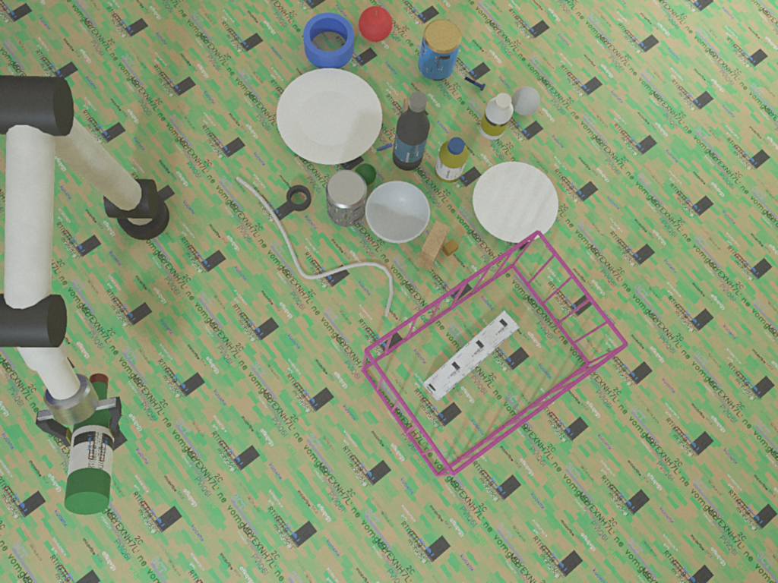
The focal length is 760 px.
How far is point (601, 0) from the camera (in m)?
1.627
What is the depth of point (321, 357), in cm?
140.1
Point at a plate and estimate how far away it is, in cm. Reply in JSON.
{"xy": [515, 201], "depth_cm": 149.6}
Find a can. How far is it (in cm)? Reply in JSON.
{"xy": [439, 49], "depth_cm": 145.0}
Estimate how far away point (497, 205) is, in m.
1.492
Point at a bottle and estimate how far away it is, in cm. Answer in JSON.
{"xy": [411, 133], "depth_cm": 135.8}
